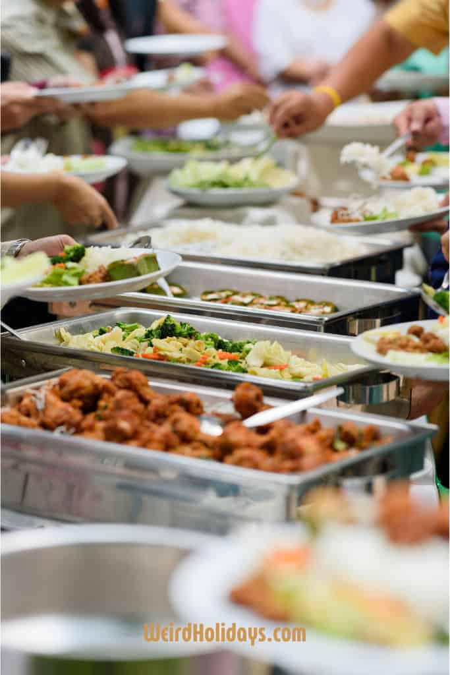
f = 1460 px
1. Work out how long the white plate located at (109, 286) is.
22 centimetres
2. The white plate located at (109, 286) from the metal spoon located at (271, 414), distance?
37 centimetres
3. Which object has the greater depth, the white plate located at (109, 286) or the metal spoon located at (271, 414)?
The white plate
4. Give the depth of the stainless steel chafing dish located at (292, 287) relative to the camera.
253 centimetres
